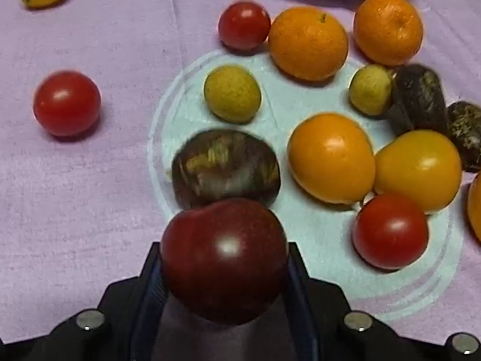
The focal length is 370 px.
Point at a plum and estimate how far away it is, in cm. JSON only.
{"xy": [224, 260], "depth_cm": 9.3}
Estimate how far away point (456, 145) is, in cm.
16.8
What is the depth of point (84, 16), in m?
0.210
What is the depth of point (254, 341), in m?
0.115
